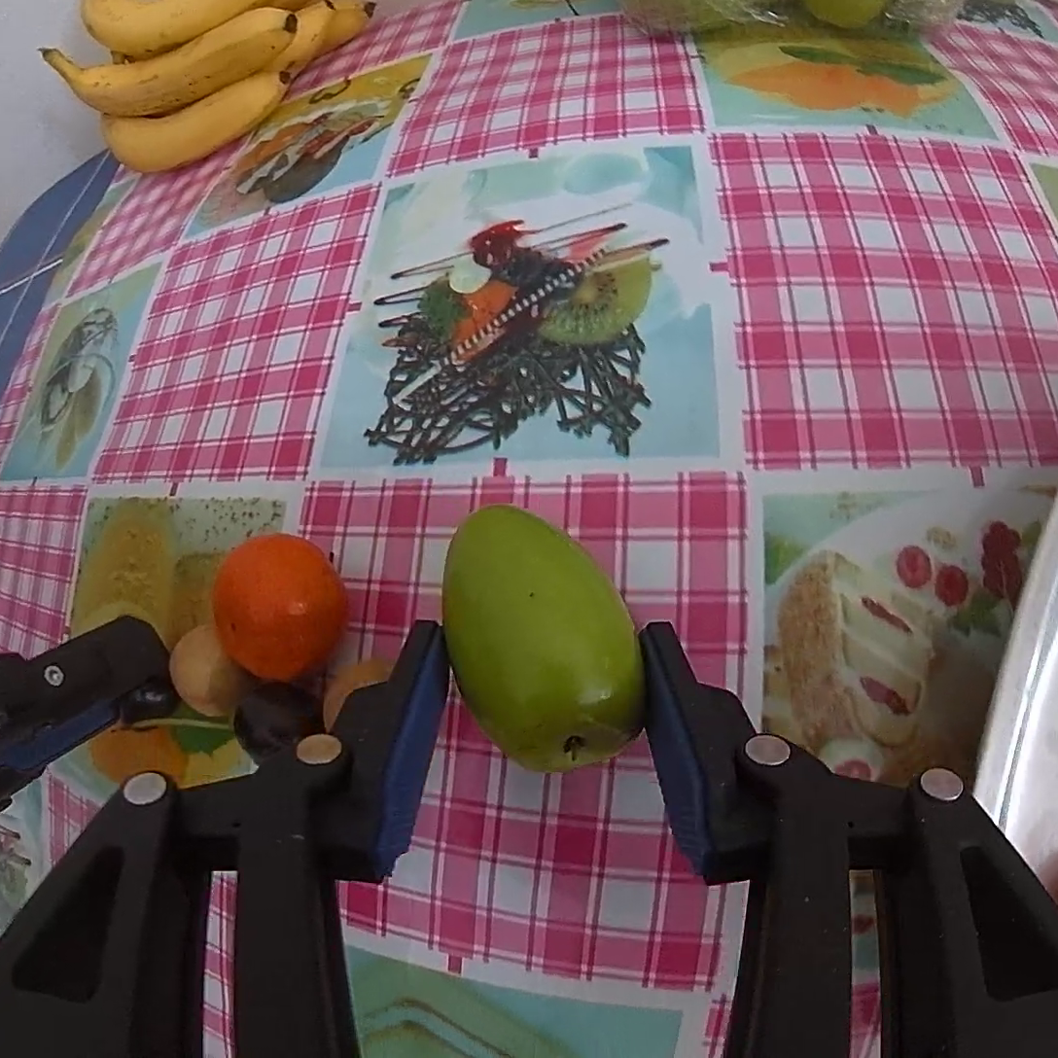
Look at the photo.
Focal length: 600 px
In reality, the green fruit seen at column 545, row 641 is 3.4 cm wide.
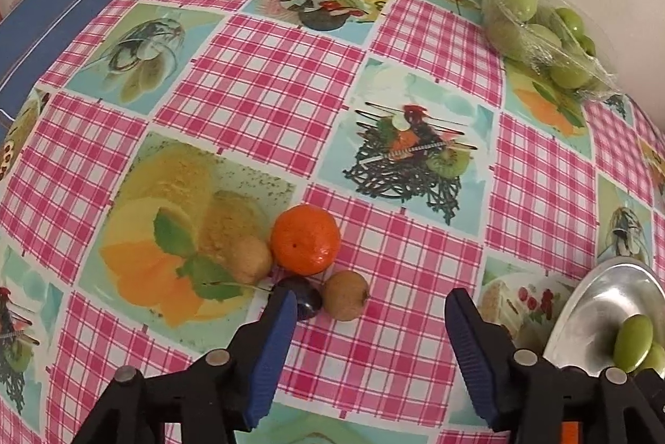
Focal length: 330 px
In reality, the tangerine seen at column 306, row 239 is 3.5 cm wide.
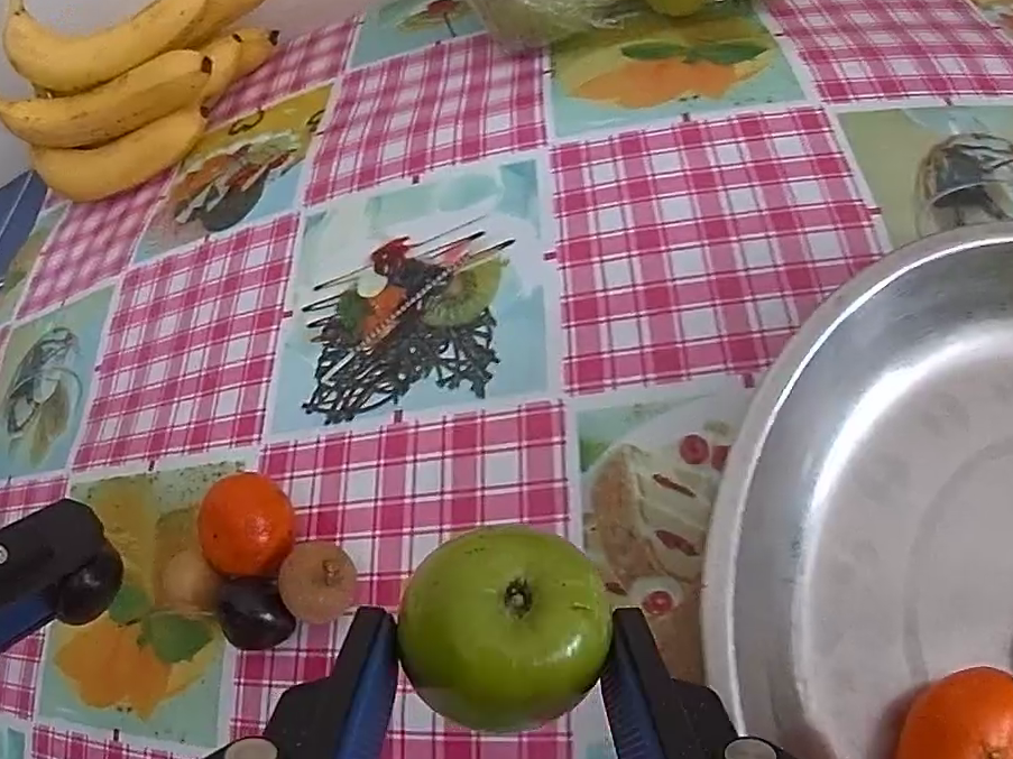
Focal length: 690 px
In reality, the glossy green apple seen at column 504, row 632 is 3.3 cm wide.
